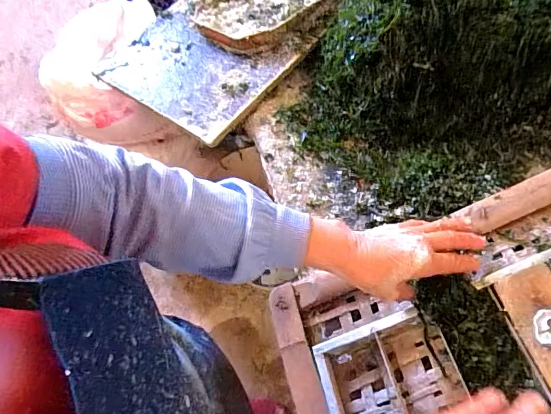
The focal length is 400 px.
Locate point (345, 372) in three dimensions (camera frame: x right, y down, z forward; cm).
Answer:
(8.0, 18.3, 44.1)

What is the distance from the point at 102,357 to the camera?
0.650ft

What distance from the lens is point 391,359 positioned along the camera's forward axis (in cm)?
42.4

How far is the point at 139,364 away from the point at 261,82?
0.573 m

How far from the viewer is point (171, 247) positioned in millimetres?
339

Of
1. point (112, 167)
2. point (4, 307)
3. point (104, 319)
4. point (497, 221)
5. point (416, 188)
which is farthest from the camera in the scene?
point (416, 188)

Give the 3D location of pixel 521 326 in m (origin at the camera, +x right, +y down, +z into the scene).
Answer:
(0.230, 0.111, 0.355)

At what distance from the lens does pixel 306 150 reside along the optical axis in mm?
638

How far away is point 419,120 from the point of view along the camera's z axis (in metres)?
0.610

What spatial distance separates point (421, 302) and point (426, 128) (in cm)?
31.0

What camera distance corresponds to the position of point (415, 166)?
566 millimetres

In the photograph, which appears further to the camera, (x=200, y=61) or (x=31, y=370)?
(x=200, y=61)

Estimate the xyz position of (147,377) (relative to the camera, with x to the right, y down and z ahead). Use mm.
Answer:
(-67, 91, 222)

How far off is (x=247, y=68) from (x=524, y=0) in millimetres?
469

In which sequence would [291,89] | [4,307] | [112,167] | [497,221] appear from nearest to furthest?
1. [4,307]
2. [112,167]
3. [497,221]
4. [291,89]

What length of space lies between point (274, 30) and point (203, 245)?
21.56 inches

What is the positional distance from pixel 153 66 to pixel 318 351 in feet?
2.049

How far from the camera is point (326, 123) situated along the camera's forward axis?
659 mm

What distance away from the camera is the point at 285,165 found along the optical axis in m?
0.622

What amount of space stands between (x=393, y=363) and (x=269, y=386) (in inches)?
32.69

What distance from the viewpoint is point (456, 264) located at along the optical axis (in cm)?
38.6

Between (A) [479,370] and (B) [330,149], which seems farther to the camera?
(B) [330,149]

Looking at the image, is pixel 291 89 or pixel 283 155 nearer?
pixel 283 155
